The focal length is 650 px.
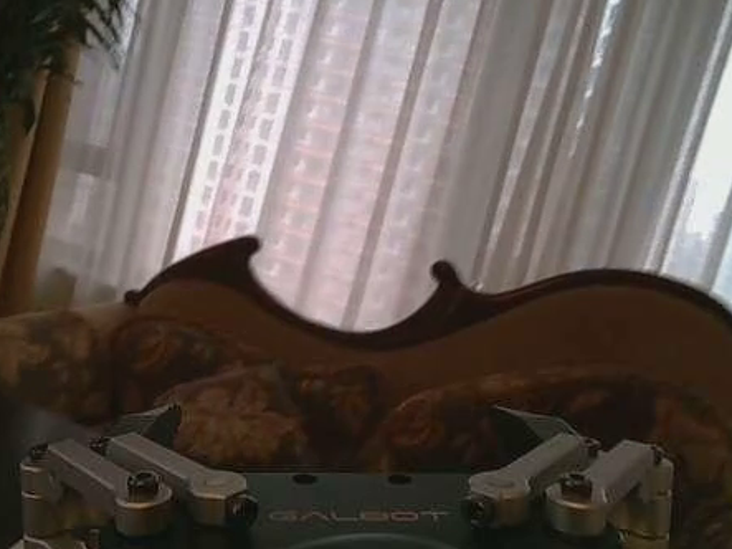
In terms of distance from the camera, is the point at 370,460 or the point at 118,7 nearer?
the point at 370,460

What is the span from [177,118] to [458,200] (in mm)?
1121

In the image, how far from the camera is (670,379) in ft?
4.583

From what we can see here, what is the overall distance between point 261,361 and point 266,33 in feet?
4.439

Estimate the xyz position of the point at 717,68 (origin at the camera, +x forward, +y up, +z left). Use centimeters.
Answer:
(214.0, 65.4, -111.0)

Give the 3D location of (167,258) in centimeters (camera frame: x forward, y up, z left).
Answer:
(246.7, 6.2, 77.6)

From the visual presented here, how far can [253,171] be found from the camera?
239.8 centimetres

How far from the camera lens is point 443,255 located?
2.284m

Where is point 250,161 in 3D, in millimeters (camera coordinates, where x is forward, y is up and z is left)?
(2397, 426, 436)

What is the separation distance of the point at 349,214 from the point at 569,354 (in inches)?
40.14

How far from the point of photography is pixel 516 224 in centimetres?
225.6

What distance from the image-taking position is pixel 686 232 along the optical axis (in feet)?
7.105

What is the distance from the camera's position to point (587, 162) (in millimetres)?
2208

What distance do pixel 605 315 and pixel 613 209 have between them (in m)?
0.738

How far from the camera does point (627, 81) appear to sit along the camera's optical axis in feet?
7.174

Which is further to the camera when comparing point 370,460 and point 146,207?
point 146,207

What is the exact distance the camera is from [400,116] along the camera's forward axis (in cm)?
229.4

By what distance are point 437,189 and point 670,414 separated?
3.789ft

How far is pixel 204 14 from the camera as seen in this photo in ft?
7.935

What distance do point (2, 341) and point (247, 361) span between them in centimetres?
55.9
